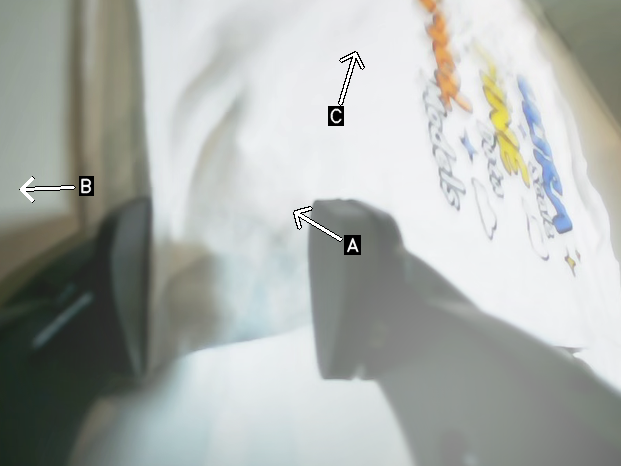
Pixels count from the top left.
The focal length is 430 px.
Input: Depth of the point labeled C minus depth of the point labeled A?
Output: about 5.7cm
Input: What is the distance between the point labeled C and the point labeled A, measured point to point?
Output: about 9.9cm
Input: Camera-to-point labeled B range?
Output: about 9.0cm
